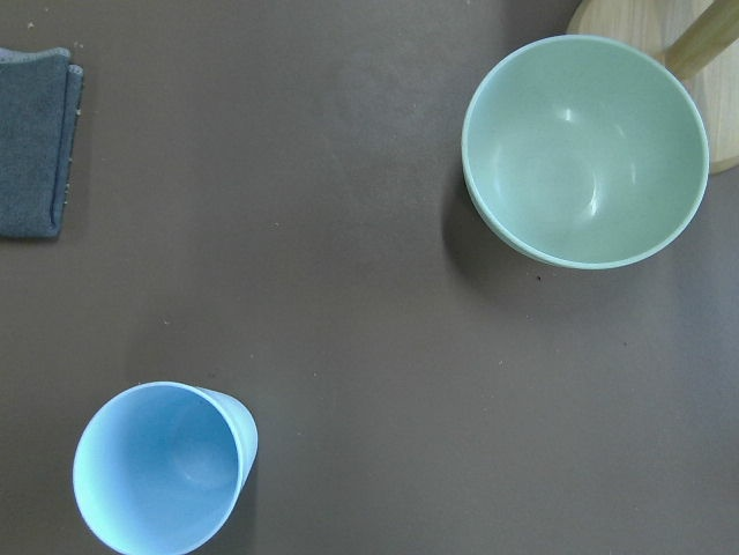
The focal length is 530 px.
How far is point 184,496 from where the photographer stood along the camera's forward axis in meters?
0.302

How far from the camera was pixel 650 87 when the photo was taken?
305mm

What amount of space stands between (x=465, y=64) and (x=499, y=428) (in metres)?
0.238

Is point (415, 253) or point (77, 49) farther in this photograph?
point (77, 49)

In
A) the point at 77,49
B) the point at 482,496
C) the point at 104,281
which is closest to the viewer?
the point at 482,496

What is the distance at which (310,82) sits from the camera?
358 mm

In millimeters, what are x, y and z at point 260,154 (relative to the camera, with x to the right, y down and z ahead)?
(-73, -80, 351)

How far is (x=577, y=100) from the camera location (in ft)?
1.089

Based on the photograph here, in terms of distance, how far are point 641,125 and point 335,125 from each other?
189mm

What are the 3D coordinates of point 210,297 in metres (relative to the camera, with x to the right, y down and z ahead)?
(-0.101, 0.014, 0.336)

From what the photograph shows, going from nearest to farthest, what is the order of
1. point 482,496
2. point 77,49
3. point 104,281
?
point 482,496 → point 104,281 → point 77,49

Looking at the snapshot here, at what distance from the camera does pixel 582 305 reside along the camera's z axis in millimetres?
335

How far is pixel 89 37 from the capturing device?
1.193 ft

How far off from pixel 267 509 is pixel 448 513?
0.353ft

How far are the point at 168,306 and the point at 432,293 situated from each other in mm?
167

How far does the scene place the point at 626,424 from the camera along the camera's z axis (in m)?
0.324

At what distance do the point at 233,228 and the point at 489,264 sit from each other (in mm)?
165

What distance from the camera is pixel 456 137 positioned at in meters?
0.352

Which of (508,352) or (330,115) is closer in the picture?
(508,352)

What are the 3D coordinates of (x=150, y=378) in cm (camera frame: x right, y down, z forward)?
(-13.6, 6.3, 32.9)

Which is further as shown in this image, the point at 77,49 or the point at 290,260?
the point at 77,49

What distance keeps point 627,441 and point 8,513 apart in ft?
1.228

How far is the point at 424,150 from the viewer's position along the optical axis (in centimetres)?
35.1
